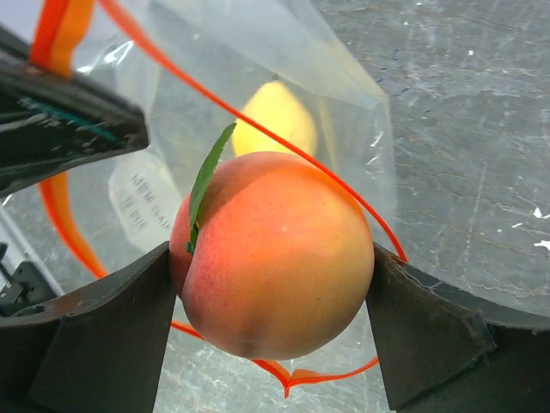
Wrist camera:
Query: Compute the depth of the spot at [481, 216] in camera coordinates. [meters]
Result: About 0.277 meters from the camera.
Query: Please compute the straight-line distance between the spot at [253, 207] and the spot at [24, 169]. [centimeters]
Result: I'd say 8.0 centimeters.
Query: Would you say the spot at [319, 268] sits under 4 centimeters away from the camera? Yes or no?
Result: No.
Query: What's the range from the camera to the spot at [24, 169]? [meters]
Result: 0.112 meters.
